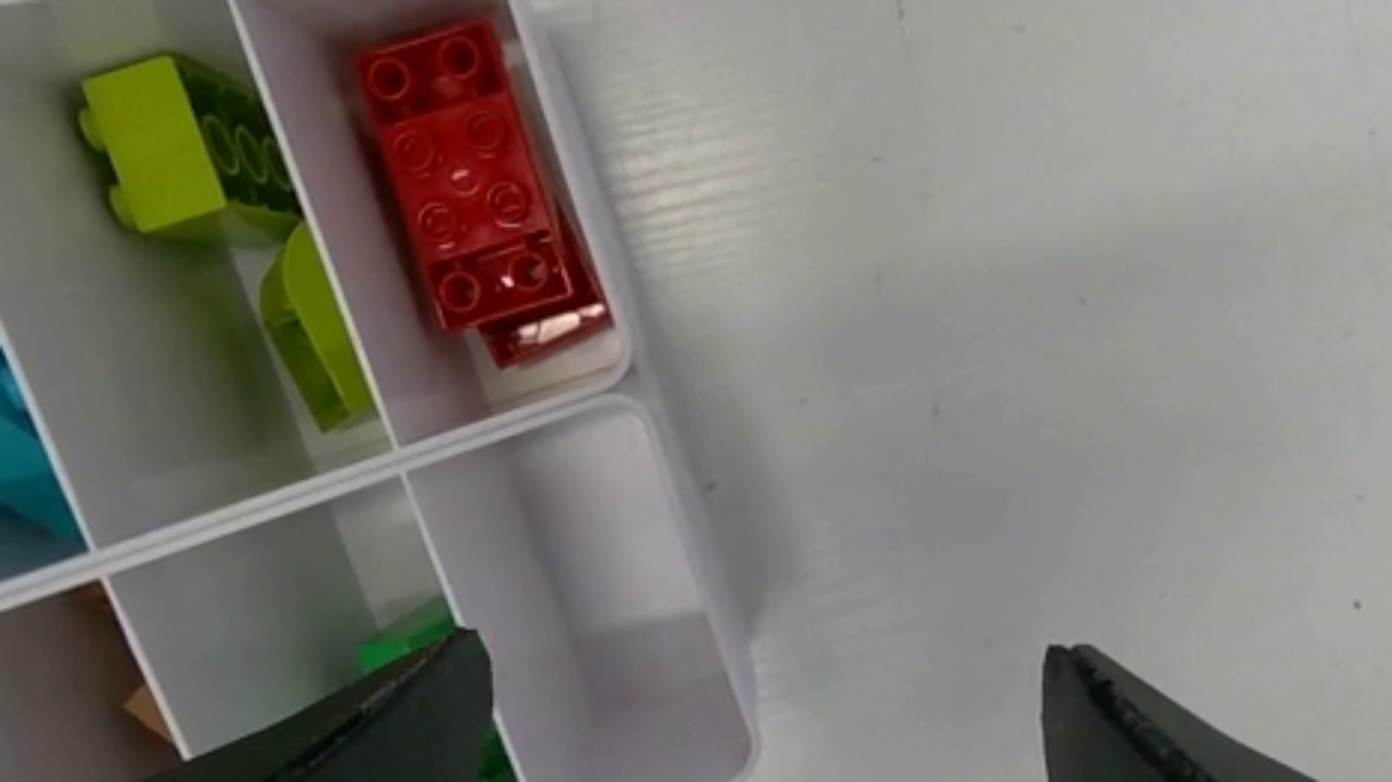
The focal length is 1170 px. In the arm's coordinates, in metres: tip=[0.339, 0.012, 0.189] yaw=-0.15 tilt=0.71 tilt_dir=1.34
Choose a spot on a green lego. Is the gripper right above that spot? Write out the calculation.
Green lego: pixel (306, 323)
Spot straight below the gripper: (746, 475)
Error right in the image ≈ -0.102 m
Error up in the image ≈ 0.041 m
Image right, in the arm's axes = (cos(yaw), sin(yaw)) = (cos(-0.15), sin(-0.15)) = (0.989, -0.149)
Image up, in the arm's axes = (-sin(yaw), cos(yaw)) = (0.149, 0.989)
Move = error right * image right + error up * image up = -0.102 * (0.989, -0.149) + 0.041 * (0.149, 0.989) = (-0.095, 0.056) m
New position = tip + move = (0.339, 0.012) + (-0.095, 0.056) = (0.244, 0.068) m
Distance to move = sqrt((-0.095)^2 + 0.056^2) = 0.110 m
Lined up (within 0.02 m)? 0.110 >= 0.02, so no
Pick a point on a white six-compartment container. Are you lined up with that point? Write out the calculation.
White six-compartment container: pixel (569, 574)
Spot straight below the gripper: (746, 475)
Error right in the image ≈ -0.049 m
Error up in the image ≈ -0.028 m
Image right, in the arm's axes = (cos(yaw), sin(yaw)) = (cos(-0.15), sin(-0.15)) = (0.989, -0.149)
Image up, in the arm's axes = (-sin(yaw), cos(yaw)) = (0.149, 0.989)
Move = error right * image right + error up * image up = -0.049 * (0.989, -0.149) + (-0.028) * (0.149, 0.989) = (-0.053, -0.020) m
New position = tip + move = (0.339, 0.012) + (-0.053, -0.020) = (0.286, -0.008) m
Distance to move = sqrt((-0.053)^2 + (-0.020)^2) = 0.057 m
Lined up (within 0.02 m)? 0.057 >= 0.02, so no
